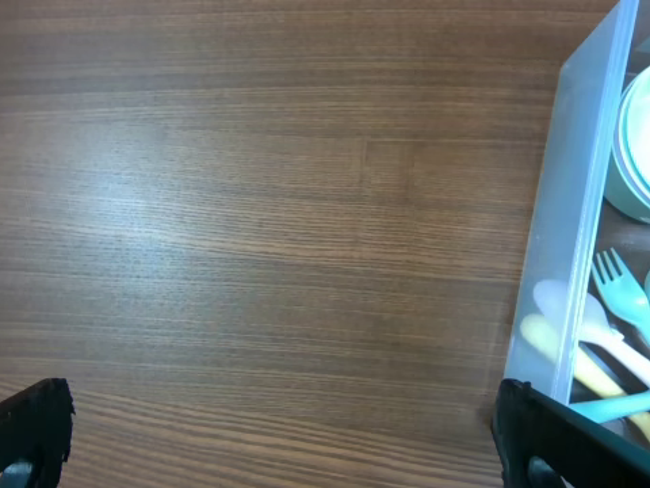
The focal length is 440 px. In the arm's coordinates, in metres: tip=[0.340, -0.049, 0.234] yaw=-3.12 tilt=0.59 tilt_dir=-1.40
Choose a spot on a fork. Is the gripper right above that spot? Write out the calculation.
Fork: pixel (623, 293)
Where the gripper would land: (314, 329)
Error right in the picture: about 0.223 m
Error up in the picture: about 0.029 m
Picture right, in the arm's axes = (cos(yaw), sin(yaw)) = (cos(-3.12), sin(-3.12)) = (-1.000, -0.022)
Picture up, in the arm's axes = (-sin(yaw), cos(yaw)) = (0.022, -1.000)
Move = error right * picture right + error up * picture up = 0.223 * (-1.000, -0.022) + 0.029 * (0.022, -1.000) = (-0.222, -0.034) m
New position = tip + move = (0.340, -0.049) + (-0.222, -0.034) = (0.118, -0.083) m
Distance to move = sqrt((-0.222)^2 + (-0.034)^2) = 0.225 m
Lined up (within 0.02 m)? 0.225 >= 0.02, so no
